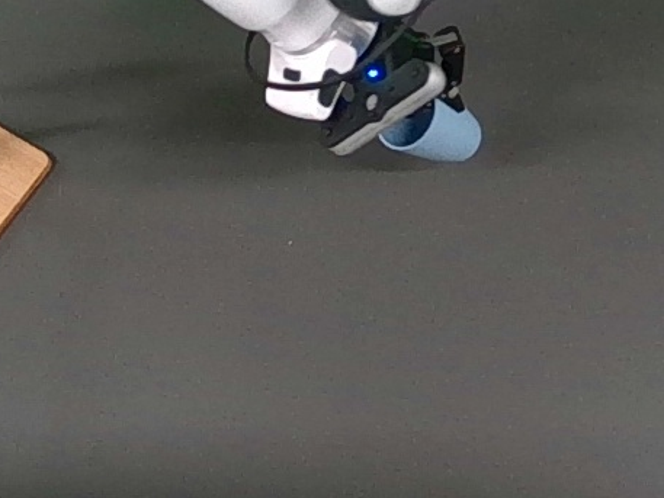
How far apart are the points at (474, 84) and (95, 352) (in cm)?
54.5
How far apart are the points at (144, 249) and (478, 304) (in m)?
0.395
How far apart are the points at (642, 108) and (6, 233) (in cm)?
77.5
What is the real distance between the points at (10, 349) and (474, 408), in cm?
52.5
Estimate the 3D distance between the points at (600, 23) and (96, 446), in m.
0.777
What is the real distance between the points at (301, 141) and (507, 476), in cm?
46.0
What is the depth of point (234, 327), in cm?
107.3
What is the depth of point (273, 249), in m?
1.107
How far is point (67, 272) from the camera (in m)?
1.101
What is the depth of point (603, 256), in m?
1.083
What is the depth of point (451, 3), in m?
1.202
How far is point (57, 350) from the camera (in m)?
1.067
